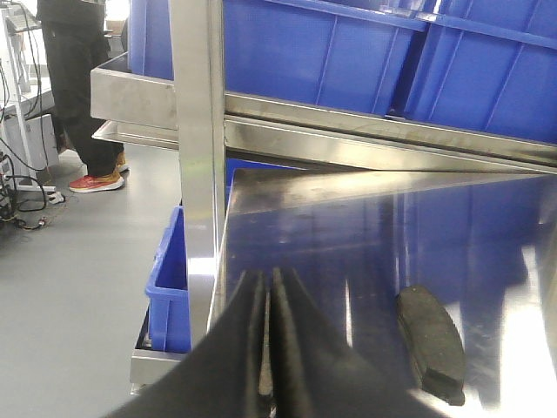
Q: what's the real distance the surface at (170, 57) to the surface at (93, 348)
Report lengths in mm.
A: 1049 mm.
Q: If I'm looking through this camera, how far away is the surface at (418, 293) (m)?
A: 0.365 m.
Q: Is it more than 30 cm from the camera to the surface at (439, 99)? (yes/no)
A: Yes.
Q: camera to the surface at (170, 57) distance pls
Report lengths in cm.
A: 67.7 cm.
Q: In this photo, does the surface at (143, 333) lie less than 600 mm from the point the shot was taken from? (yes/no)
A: No.
